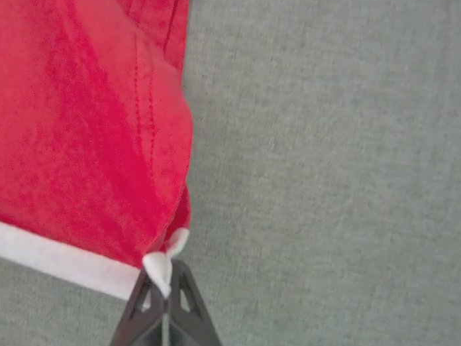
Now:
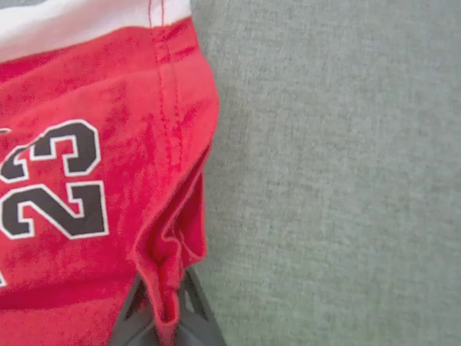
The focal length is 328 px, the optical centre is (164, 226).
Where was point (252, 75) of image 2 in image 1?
out of view
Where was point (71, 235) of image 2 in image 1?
out of view
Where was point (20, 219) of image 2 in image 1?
out of view
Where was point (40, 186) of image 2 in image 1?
out of view
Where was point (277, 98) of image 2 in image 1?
out of view
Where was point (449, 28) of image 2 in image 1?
out of view
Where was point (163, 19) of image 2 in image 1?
out of view
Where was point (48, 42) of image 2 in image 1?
out of view
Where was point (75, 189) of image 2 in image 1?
out of view
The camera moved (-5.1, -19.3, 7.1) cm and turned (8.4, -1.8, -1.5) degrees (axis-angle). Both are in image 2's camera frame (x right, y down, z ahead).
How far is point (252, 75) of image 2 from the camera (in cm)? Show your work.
In image 1: out of view, so can't triangulate
Depth ~ 13.7 cm
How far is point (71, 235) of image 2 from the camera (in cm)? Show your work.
In image 1: out of view, so can't triangulate
Depth ~ 10.0 cm
